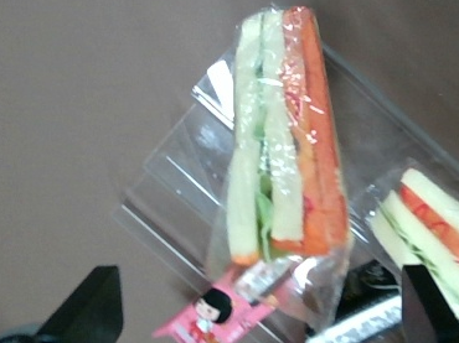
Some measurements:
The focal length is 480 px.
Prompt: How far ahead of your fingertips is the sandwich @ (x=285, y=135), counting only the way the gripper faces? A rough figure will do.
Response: 7 cm or so.

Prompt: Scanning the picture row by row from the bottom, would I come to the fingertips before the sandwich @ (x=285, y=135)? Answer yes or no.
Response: Yes.

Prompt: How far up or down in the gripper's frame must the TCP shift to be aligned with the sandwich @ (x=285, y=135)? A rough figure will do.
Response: The gripper should go 3 cm up.

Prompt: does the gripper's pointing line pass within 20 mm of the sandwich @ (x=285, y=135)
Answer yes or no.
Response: no

